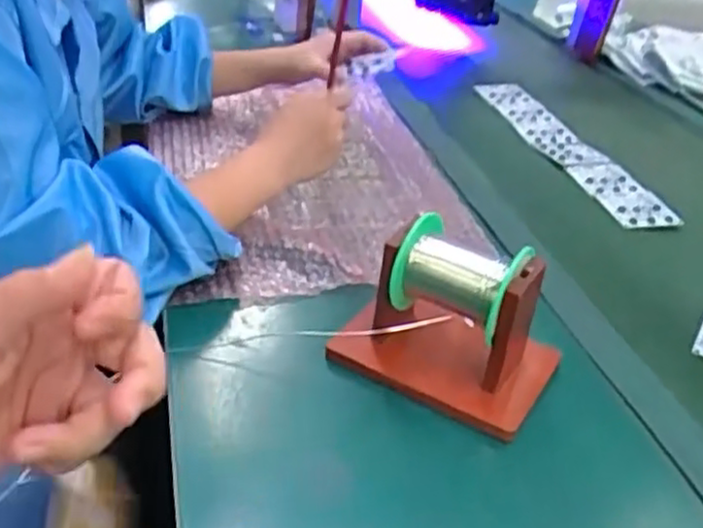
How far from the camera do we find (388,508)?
41.1 centimetres

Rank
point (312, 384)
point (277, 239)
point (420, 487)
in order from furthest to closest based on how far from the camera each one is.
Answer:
point (277, 239)
point (312, 384)
point (420, 487)

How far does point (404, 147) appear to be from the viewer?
0.821 m

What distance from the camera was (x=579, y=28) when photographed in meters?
1.339

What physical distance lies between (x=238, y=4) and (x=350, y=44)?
82.7 cm

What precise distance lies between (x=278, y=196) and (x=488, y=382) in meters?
0.278

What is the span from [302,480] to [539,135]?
652 mm

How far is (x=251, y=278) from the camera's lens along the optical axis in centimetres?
58.9

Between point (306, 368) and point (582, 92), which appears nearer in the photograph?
point (306, 368)

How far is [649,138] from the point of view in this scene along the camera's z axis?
3.253 feet

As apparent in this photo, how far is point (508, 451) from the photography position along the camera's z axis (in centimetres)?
45.3

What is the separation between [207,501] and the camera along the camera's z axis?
41.0 centimetres

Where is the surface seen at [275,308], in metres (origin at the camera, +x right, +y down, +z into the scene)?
(-0.057, 0.033, 0.564)

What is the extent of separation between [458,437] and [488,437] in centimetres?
1.9

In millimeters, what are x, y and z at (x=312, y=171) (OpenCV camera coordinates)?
(-35, -83, 669)

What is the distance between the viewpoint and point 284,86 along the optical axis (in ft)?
2.877

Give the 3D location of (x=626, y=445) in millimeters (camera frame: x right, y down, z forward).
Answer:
(170, 112, 463)

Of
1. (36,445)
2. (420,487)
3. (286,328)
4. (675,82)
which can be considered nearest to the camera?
(36,445)

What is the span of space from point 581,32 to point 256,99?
0.709 meters

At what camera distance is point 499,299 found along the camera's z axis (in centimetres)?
46.2

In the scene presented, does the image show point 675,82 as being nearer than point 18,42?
No

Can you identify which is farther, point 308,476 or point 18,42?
point 18,42

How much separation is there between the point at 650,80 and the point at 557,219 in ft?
2.119
